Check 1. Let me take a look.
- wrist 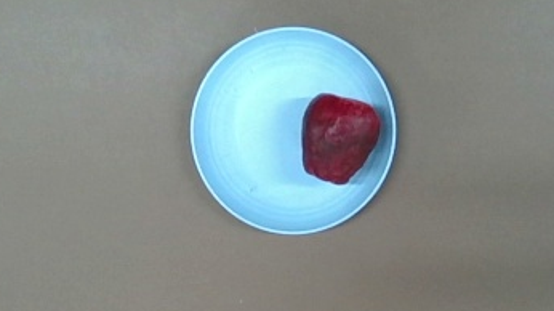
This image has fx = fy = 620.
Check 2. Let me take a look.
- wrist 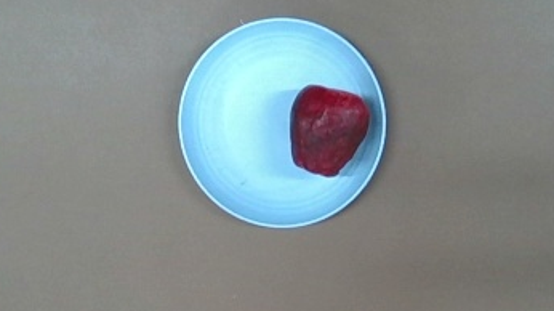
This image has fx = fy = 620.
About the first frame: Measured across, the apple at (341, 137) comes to 6.8 cm.
